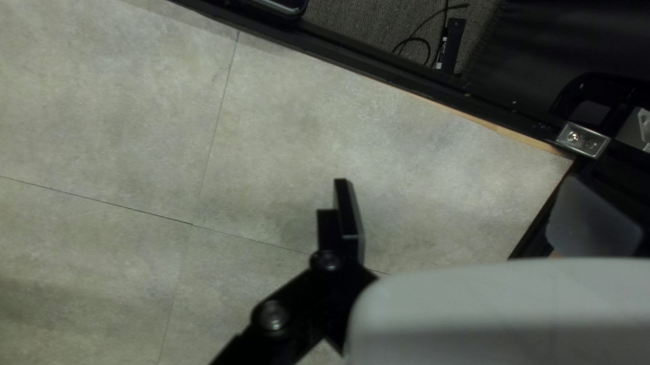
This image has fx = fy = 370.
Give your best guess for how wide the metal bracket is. 0.021 meters
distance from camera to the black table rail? 0.277 meters
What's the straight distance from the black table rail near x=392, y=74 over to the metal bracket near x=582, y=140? 0.171 meters
